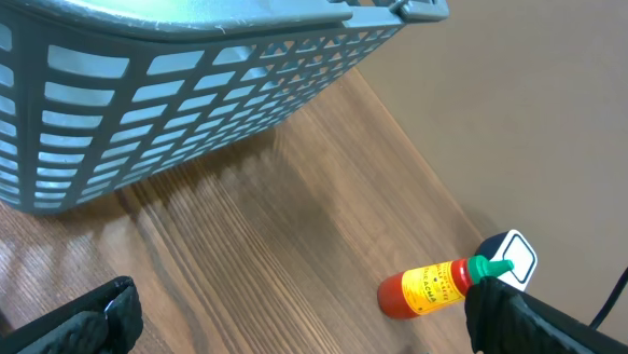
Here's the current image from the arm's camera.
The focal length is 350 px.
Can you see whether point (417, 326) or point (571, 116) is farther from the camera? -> point (571, 116)
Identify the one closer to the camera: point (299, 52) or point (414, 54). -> point (299, 52)
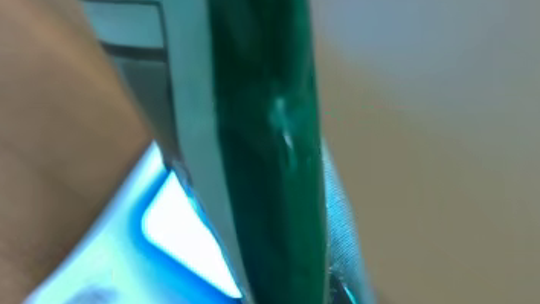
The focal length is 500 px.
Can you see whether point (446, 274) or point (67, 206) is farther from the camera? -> point (446, 274)
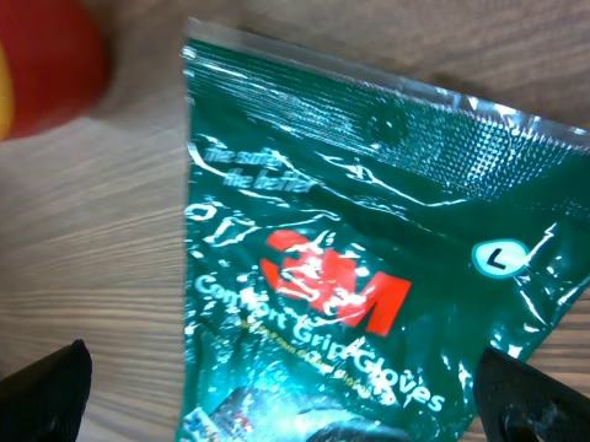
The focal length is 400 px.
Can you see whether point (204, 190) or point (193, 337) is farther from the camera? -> point (193, 337)
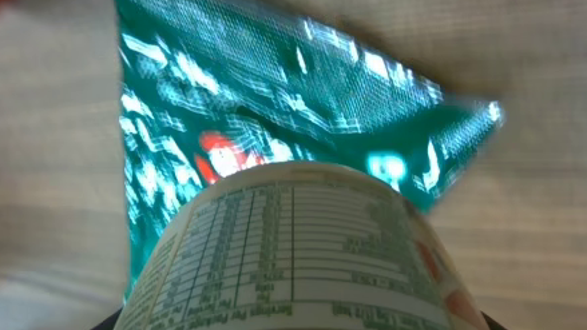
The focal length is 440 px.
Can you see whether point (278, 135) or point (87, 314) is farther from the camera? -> point (87, 314)
